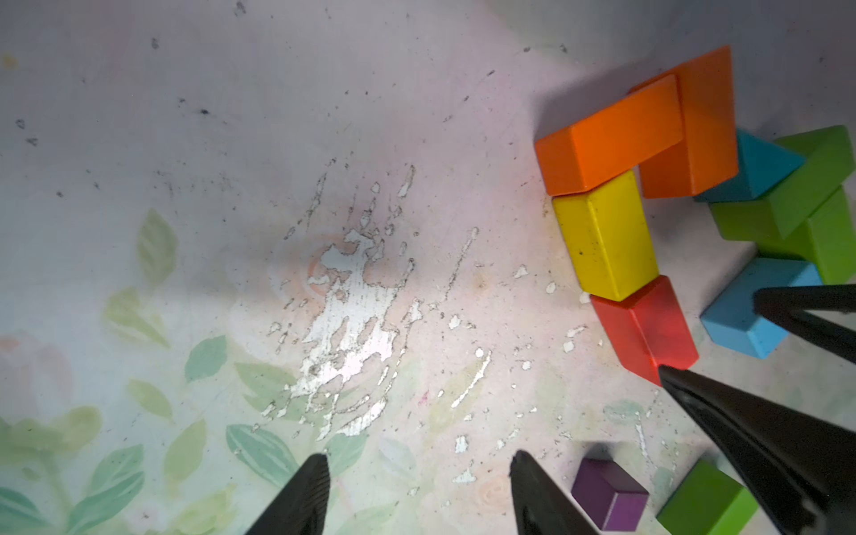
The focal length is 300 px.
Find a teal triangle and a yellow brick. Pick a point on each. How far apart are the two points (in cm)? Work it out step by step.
Teal triangle: pixel (768, 162), depth ≈ 16.3 cm
Yellow brick: pixel (602, 218), depth ≈ 15.0 cm
Offset across the image ≈ 10.3 cm
Depth offset = 16.3 - 15.0 = 1.3 cm
Straight-line distance = √(offset across the image² + depth offset²) = √(10.3² + 1.3²) = 10.4 cm
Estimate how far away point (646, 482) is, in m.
0.23
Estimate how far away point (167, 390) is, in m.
0.15
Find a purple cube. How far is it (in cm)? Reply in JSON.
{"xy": [607, 493], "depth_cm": 19.4}
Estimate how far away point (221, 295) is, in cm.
14.5
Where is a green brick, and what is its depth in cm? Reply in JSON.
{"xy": [711, 506], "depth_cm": 22.1}
